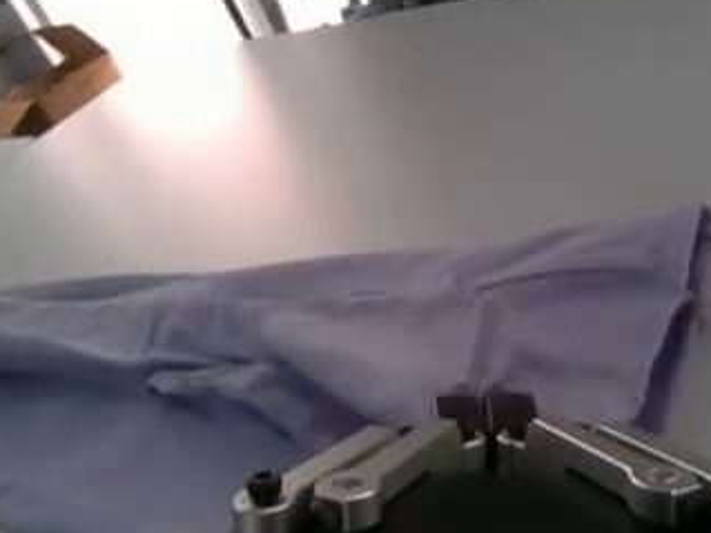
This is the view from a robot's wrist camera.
[request] how far away is pixel (634, 326) from the T-shirt at (302, 362)
Answer in cm. No need to be exact. Answer in JSON.
[reply] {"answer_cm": 14}
[request] Compare the depth of pixel (219, 121) and the T-shirt at (302, 362); which is closer to the camera? Answer in JSON.
[reply] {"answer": "T-shirt at (302, 362)"}
[request] From the viewpoint of this shot, is pixel (634, 326) under 10 centimeters away? Answer in JSON.
[reply] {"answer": false}
[request] For this photo, is pixel (698, 351) or pixel (52, 88) closer to the camera? Answer in JSON.
[reply] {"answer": "pixel (698, 351)"}
[request] Depth check: is pixel (475, 159) in front of pixel (692, 373) from the camera's point of view? Answer in JSON.
[reply] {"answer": false}
[request] How far is it from pixel (52, 88) over to pixel (475, 159), in cm? No need to be exact. Answer in JSON.
[reply] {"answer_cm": 271}
[request] What depth would a depth sensor at the camera report for pixel (522, 83), in cm? No need to be exact. Answer in JSON.
[reply] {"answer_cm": 52}
